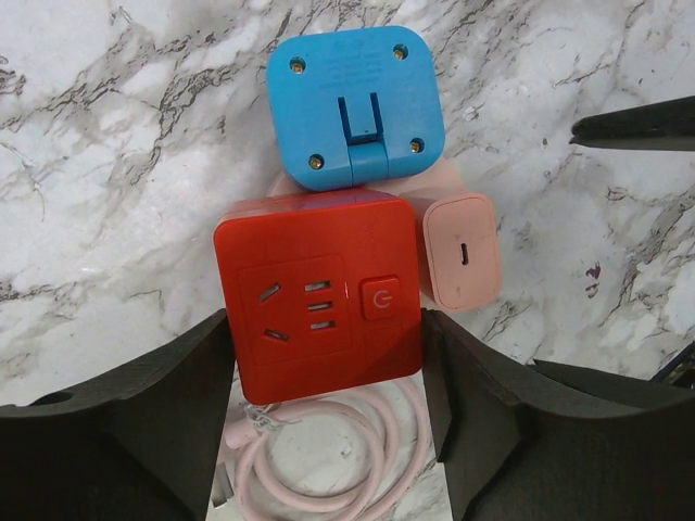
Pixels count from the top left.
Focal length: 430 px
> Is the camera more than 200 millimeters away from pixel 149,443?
nope
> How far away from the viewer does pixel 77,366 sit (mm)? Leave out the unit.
203
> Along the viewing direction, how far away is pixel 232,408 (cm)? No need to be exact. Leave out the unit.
22
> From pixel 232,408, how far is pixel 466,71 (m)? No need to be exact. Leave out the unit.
0.21
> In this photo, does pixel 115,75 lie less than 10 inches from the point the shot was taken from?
yep
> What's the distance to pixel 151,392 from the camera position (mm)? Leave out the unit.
80
